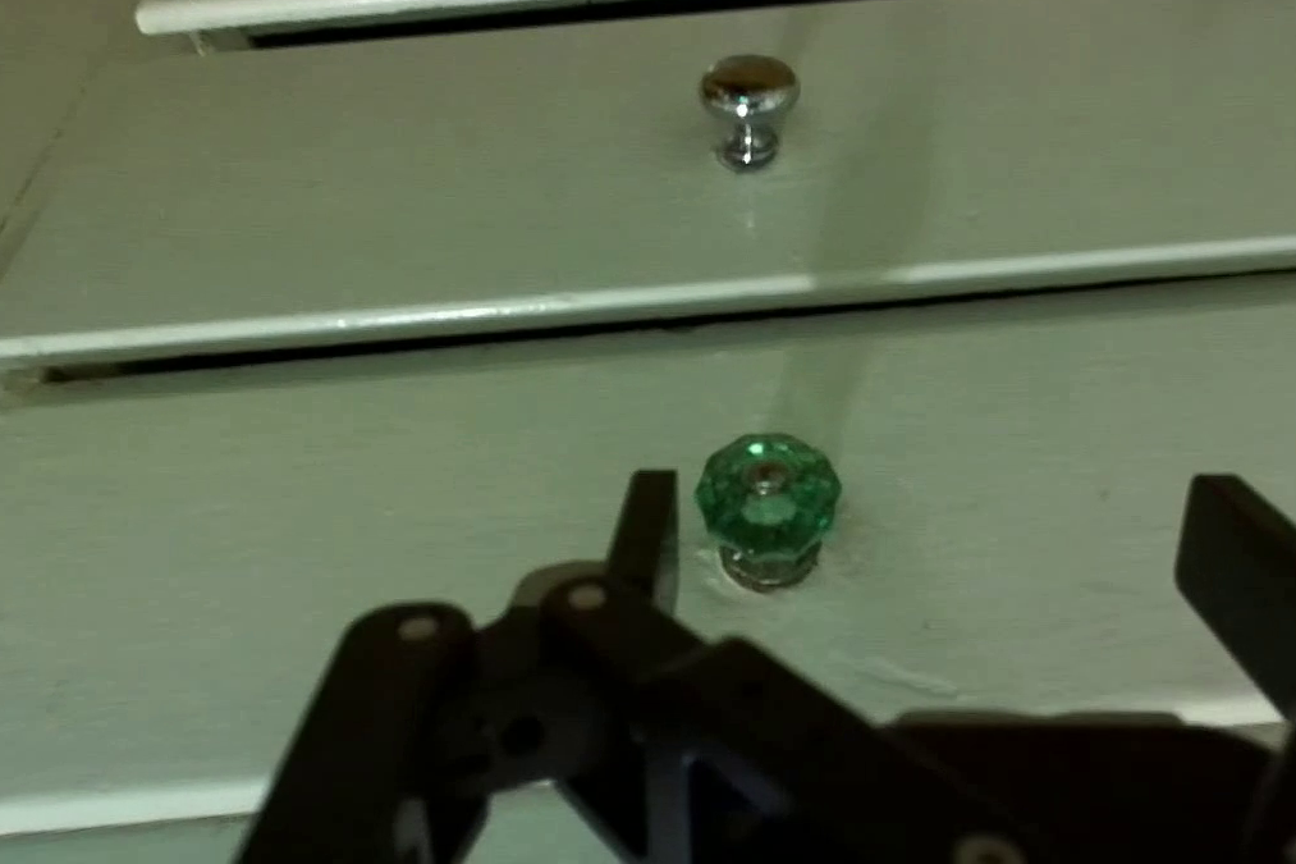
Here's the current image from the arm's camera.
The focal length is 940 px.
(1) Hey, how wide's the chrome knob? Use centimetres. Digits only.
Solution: 2.5
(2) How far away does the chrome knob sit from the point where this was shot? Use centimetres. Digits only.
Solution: 27.7
